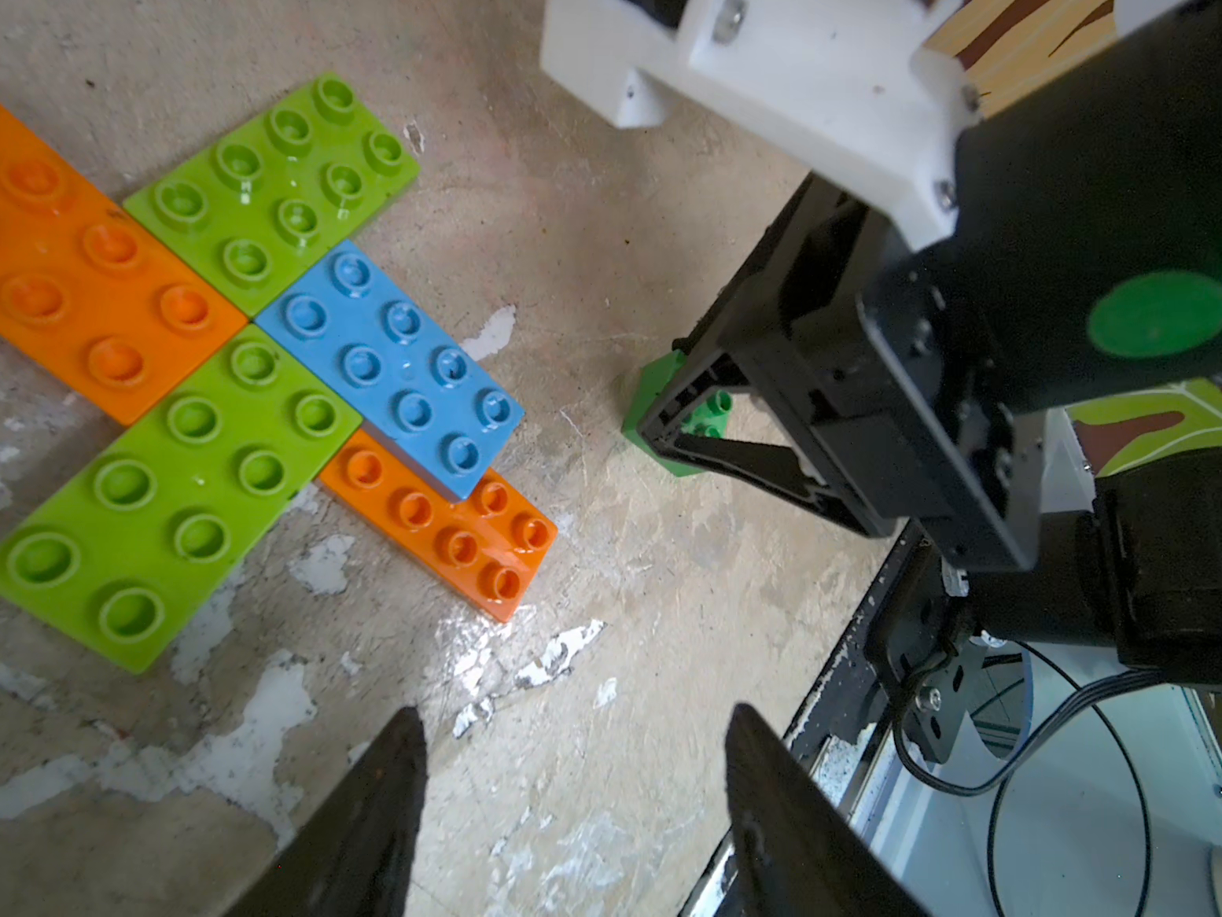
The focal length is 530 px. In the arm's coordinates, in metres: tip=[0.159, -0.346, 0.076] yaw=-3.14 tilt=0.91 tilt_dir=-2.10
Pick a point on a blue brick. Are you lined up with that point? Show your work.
Blue brick: at (344, 318)
Going straight down, the gripper lands at: (451, 687)
Error right in the picture ≈ -0.041 m
Error up in the picture ≈ 0.086 m
Picture right, in the arm's axes = (cos(yaw), sin(yaw)) = (cos(-3.14), sin(-3.14)) = (-1.000, -0.002)
Picture up, in the arm's axes = (-sin(yaw), cos(yaw)) = (0.002, -1.000)
Move = error right · picture right + error up · picture up = -0.041 · (-1.000, -0.002) + 0.086 · (0.002, -1.000) = (0.041, -0.086) m
Goal = tip + move = (0.159, -0.346) + (0.041, -0.086) = (0.200, -0.432) m
Length of the move = √(0.041² + (-0.086)²) = 0.095 m
Lined up (within 0.02 m)? 0.095 ≥ 0.02, so no
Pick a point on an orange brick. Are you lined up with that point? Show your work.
Orange brick: at (156, 312)
Going straight down, the gripper lands at: (451, 687)
Error right in the picture ≈ -0.077 m
Error up in the picture ≈ 0.077 m
Picture right, in the arm's axes = (cos(yaw), sin(yaw)) = (cos(-3.14), sin(-3.14)) = (-1.000, -0.002)
Picture up, in the arm's axes = (-sin(yaw), cos(yaw)) = (0.002, -1.000)
Move = error right · picture right + error up · picture up = -0.077 · (-1.000, -0.002) + 0.077 · (0.002, -1.000) = (0.077, -0.077) m
Goal = tip + move = (0.159, -0.346) + (0.077, -0.077) = (0.236, -0.423) m
Length of the move = √(0.077² + (-0.077)²) = 0.109 m
Lined up (within 0.02 m)? 0.109 ≥ 0.02, so no
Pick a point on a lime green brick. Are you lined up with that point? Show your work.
Lime green brick: at (129, 548)
Going straight down, the gripper lands at: (451, 687)
Error right in the picture ≈ -0.074 m
Error up in the picture ≈ 0.031 m
Picture right, in the arm's axes = (cos(yaw), sin(yaw)) = (cos(-3.14), sin(-3.14)) = (-1.000, -0.002)
Picture up, in the arm's axes = (-sin(yaw), cos(yaw)) = (0.002, -1.000)
Move = error right · picture right + error up · picture up = -0.074 · (-1.000, -0.002) + 0.031 · (0.002, -1.000) = (0.074, -0.031) m
Goal = tip + move = (0.159, -0.346) + (0.074, -0.031) = (0.233, -0.377) m
Length of the move = √(0.074² + (-0.031)²) = 0.080 m
Lined up (within 0.02 m)? 0.080 ≥ 0.02, so no
